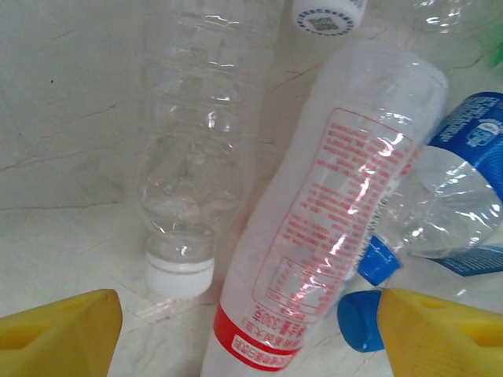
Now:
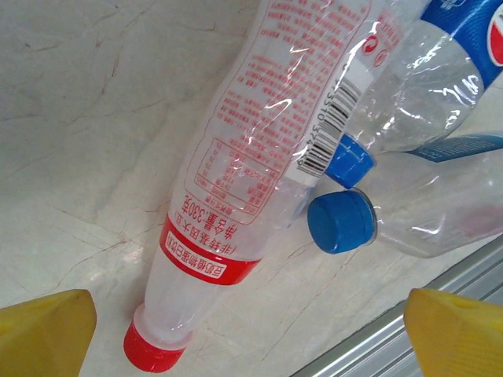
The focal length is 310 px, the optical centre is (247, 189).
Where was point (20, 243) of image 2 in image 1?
hidden
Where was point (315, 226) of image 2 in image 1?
[346, 321]
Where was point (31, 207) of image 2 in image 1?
[96, 279]
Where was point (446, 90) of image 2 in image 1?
[473, 215]
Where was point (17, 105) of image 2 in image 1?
[106, 192]
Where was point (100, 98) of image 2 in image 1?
[172, 190]
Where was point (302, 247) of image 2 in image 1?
[328, 337]
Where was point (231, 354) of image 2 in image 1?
out of view
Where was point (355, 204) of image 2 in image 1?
hidden
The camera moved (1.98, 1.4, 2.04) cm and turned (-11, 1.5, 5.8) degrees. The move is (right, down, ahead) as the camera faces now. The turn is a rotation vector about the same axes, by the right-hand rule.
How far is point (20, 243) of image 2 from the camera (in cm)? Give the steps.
In image 1: hidden, so can't triangulate
Estimated depth ~ 13.5 cm
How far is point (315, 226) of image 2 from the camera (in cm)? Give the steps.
In image 1: (346, 321)
Lens distortion: small
Corrected for the turn = (346, 321) rotated by (11, -1.5, -5.8) degrees = (341, 245)
Shift in x = 341 - 315 = 26 px
Pixels from centre = 341 - 247 = 94 px
Depth = (focal length * move right - pixels from centre * move ahead) / shift = (310 * 1.98 - 94 * 2.04) / 26 = (613.8 - 191.76) / 26 = 422.04 / 26 = 16.2 cm
